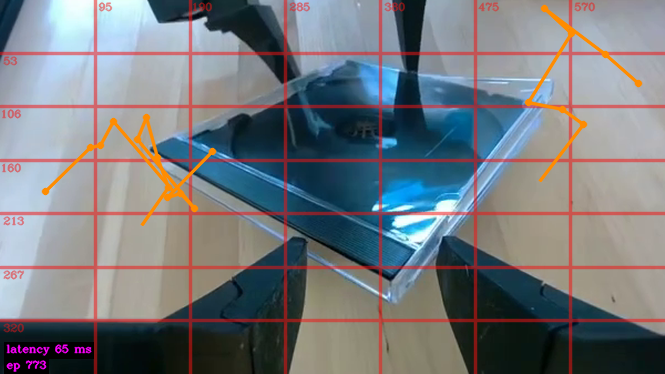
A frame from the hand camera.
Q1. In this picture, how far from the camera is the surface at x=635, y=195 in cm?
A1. 17.5 cm

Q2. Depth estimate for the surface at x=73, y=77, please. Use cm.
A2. 30.2 cm

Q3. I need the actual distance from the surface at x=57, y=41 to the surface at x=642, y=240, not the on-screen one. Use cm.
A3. 46.1 cm

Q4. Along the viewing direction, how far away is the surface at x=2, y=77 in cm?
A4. 32.1 cm

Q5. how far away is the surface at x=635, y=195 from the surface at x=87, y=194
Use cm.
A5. 32.4 cm

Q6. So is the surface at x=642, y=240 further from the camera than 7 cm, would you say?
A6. yes

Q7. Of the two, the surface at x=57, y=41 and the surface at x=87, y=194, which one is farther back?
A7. the surface at x=57, y=41

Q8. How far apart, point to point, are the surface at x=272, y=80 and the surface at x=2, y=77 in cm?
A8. 26.6 cm

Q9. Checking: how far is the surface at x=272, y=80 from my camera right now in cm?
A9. 25.7 cm

